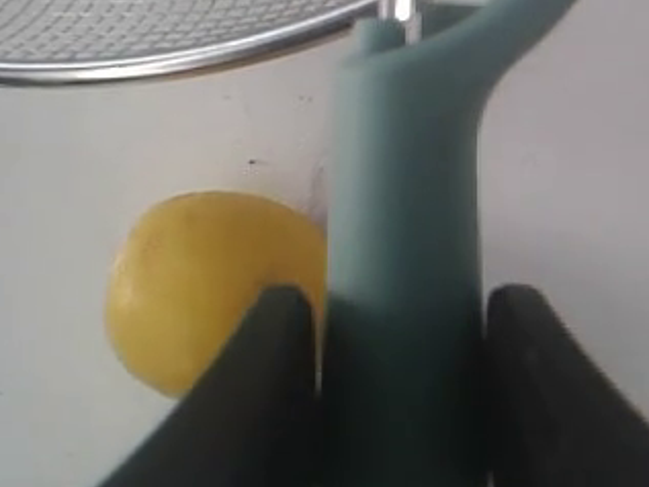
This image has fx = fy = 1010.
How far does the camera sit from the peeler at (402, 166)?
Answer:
10.9 cm
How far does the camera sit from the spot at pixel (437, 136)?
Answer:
11.0 cm
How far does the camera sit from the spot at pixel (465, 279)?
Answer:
11.0 cm
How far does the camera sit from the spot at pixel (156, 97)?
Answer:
30.9 cm
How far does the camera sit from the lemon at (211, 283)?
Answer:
25.8 cm
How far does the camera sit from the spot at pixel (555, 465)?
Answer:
8.3 cm
